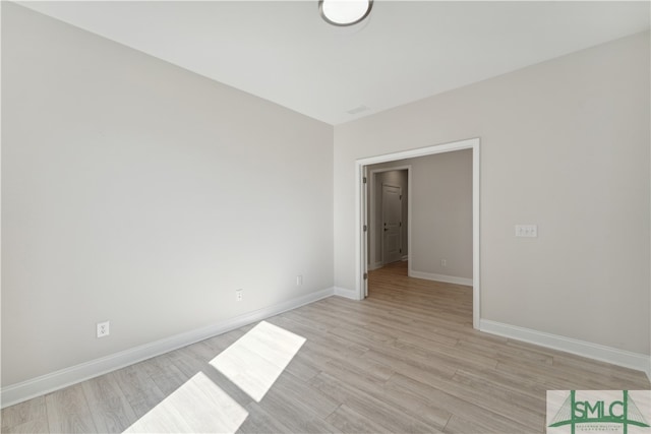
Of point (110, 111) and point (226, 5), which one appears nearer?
point (226, 5)

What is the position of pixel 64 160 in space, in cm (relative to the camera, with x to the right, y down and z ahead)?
(-197, -43, 200)

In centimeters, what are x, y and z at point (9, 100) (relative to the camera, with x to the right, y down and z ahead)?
(-216, -80, 181)

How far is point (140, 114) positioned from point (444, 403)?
332 centimetres

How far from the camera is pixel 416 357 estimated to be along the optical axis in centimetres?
236

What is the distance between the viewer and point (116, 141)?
222 cm

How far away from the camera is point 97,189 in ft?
6.98

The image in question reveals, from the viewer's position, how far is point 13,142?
1.81m

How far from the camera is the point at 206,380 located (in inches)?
80.7

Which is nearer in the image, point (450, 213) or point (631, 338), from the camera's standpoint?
point (631, 338)

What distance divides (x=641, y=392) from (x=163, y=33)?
4468 millimetres

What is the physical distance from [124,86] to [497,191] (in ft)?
12.1

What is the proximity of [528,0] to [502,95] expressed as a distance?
42.1 inches

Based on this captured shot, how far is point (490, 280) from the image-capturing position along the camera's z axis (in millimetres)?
2867

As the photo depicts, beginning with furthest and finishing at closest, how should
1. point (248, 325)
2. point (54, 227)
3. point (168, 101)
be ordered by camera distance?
point (248, 325), point (168, 101), point (54, 227)

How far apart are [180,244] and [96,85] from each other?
1.47m

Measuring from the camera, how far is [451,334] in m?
2.79

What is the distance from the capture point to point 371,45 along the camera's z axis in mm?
2277

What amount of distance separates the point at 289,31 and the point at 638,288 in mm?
3504

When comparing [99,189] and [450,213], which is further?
[450,213]

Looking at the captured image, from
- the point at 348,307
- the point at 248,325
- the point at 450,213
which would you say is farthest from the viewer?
the point at 450,213

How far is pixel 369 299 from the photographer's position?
4055 millimetres

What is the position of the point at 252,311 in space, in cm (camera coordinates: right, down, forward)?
(-88, 114, 319)
